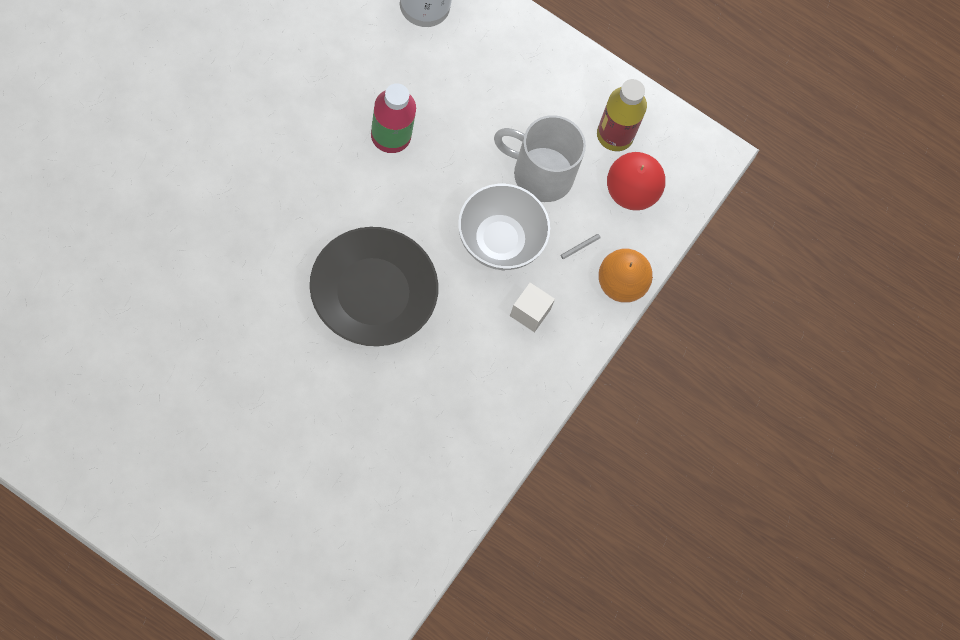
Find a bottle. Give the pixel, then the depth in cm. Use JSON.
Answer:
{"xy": [393, 119], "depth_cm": 231.6}

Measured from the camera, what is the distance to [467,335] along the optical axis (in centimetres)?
231.6

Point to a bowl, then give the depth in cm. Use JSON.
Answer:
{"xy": [504, 226], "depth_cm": 237.1}

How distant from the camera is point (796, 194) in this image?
3.513 m

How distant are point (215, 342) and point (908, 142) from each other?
1.780 meters

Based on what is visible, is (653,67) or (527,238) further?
(653,67)

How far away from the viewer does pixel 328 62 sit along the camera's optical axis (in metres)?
2.431

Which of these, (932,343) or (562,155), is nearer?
(562,155)

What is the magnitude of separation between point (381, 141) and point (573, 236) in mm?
274

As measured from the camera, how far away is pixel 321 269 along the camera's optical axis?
2.306m

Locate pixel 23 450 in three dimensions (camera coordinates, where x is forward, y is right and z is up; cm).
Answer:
(220.0, -54.1, -15.5)

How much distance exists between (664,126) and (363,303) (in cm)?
47.6

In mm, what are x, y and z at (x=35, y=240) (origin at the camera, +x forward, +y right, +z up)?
(2296, -550, 98)

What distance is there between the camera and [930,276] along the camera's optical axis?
3483 mm

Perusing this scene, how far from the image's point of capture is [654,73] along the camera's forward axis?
357.2cm

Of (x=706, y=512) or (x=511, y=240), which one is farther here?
(x=706, y=512)

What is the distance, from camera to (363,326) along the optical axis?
7.538 ft

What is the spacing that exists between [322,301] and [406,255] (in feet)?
0.406

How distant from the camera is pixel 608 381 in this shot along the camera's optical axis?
3334 mm
